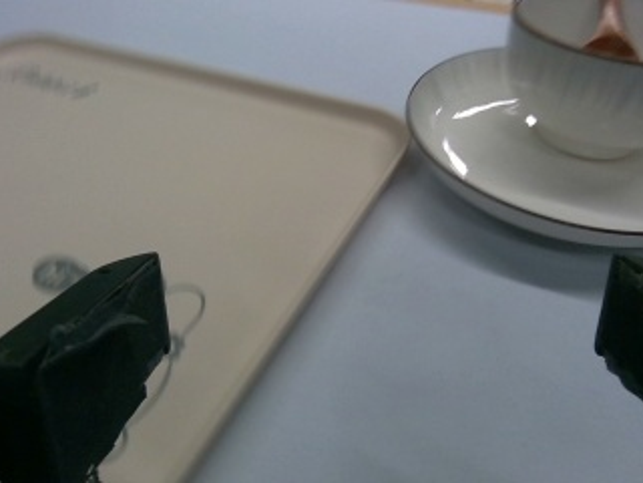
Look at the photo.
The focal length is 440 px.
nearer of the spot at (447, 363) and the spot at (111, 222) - the spot at (447, 363)
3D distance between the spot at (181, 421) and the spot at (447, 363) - 10 cm
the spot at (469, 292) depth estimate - 19 cm
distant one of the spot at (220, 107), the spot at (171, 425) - the spot at (220, 107)
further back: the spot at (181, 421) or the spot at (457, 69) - the spot at (457, 69)
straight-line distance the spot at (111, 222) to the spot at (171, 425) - 12 cm
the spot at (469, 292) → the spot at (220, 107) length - 22 cm
